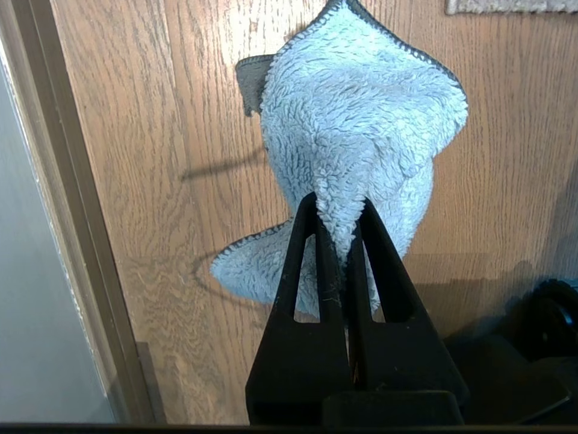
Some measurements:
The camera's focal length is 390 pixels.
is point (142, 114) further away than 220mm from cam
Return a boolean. True
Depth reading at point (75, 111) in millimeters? 463mm
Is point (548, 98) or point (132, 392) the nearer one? Point (548, 98)
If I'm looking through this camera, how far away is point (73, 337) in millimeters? 483mm
